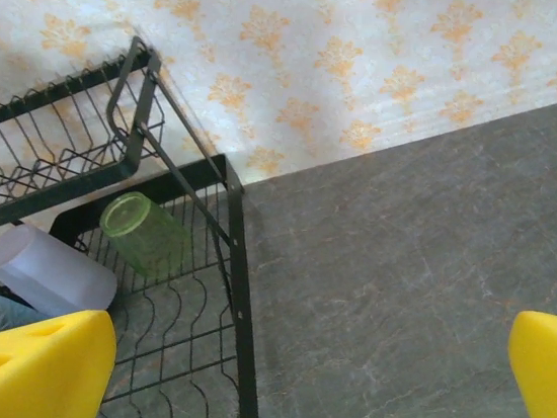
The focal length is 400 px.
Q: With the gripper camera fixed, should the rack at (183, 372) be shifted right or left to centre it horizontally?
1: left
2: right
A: 2
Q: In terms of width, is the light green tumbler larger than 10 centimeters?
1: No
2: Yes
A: 1
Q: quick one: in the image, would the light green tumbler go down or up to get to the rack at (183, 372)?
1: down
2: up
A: 1
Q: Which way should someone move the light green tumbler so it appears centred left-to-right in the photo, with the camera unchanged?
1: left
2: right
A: 2
